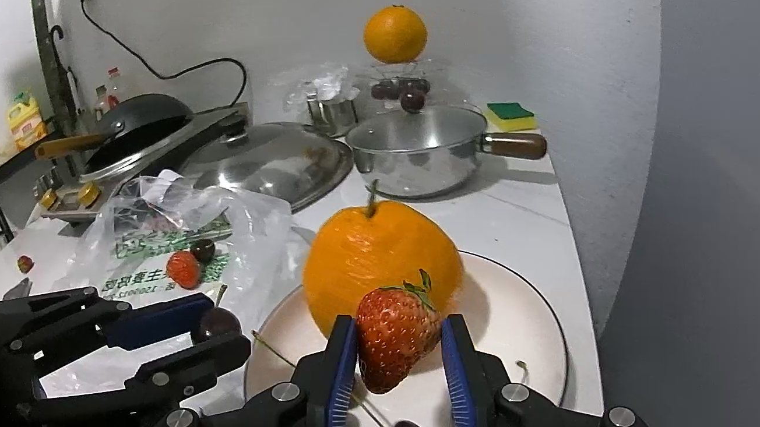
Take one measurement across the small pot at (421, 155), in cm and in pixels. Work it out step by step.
Actual size ≈ 21.0 cm
Opposite edges: (354, 160), (545, 139)
Size in pixels = √((545 - 354)² + (160 - 139)²) = 192 px
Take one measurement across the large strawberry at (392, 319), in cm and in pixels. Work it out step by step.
Actual size ≈ 3.1 cm
Opposite edges: (384, 287), (408, 373)
Size in pixels = √((408 - 384)² + (373 - 287)²) = 89 px
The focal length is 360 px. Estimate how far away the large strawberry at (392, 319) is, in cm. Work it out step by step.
Distance from the camera = focal length · actual size / size in pixels = 360 · 3.1 / 89 = 12.5 cm
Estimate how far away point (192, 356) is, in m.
0.122
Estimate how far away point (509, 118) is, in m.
0.538
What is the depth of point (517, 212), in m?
0.351
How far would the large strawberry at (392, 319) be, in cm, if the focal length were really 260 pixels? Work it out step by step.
Distance from the camera = focal length · actual size / size in pixels = 260 · 3.1 / 89 = 9.1 cm
